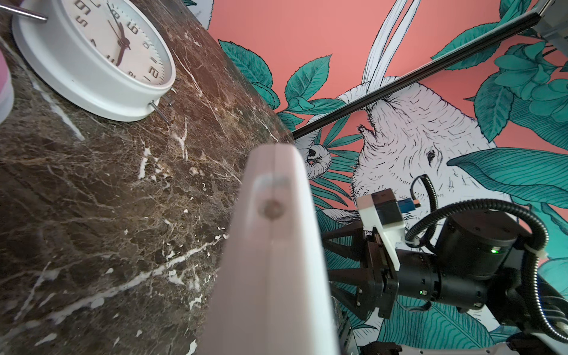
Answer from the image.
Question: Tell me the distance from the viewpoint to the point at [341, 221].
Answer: 0.842 metres

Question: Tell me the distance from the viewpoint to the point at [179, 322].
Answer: 0.198 metres

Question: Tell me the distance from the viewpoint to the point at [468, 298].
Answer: 0.256 metres

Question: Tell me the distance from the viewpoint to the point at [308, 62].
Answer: 0.685 metres

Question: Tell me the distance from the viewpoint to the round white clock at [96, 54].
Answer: 0.151 metres

